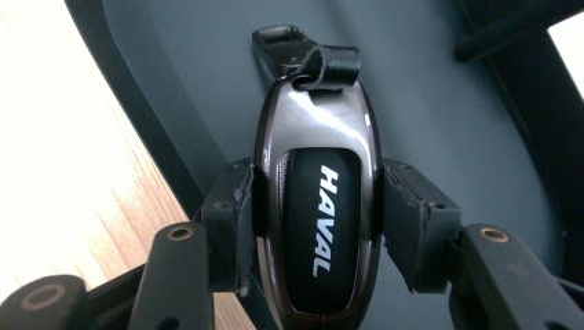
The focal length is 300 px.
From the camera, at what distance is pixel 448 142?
0.143 metres

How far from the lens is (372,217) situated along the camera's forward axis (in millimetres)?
87

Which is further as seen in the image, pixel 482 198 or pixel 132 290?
pixel 482 198

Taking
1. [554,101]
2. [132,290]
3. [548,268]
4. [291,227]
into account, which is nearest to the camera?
[132,290]

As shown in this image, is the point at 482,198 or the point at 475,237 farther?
the point at 482,198

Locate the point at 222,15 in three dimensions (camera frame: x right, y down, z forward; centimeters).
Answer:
(-3.1, -6.7, 13.4)

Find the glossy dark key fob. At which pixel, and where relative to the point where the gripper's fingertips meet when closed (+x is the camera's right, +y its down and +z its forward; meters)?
(317, 206), offset (-0.001, 0.005, -0.027)

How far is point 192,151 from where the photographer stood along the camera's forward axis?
13.5 centimetres

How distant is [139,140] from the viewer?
0.133 m

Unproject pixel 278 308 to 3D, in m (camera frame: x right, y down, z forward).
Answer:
(-0.004, 0.043, 0.089)

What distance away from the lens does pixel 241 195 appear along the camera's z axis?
0.077m

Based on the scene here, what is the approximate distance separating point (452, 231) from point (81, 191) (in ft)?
0.474

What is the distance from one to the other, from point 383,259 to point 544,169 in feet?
0.298

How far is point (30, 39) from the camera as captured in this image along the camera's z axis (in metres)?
0.129

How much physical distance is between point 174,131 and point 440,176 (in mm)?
126

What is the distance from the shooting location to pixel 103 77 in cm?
13.1

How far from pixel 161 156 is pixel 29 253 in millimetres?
73

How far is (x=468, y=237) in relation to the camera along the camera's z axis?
64mm
